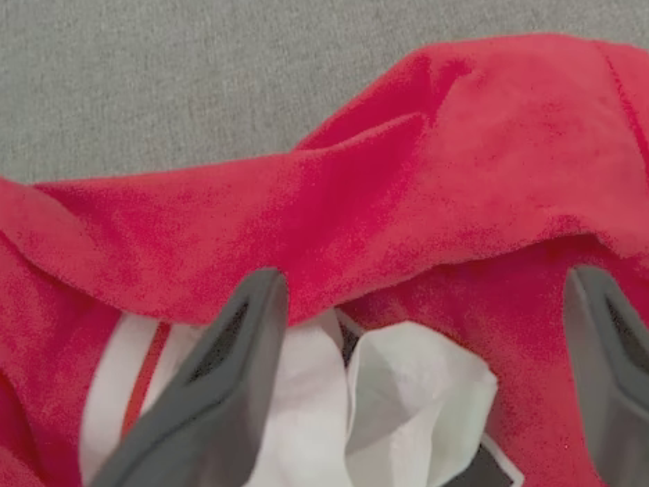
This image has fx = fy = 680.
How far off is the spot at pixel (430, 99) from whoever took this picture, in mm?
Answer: 187
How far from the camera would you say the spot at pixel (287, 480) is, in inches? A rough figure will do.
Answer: 6
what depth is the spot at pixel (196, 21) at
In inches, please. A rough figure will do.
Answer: 11
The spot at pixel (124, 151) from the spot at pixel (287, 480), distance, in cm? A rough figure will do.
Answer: 16
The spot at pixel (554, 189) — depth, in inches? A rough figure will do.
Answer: 6
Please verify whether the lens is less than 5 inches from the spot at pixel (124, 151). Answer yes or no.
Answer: No.
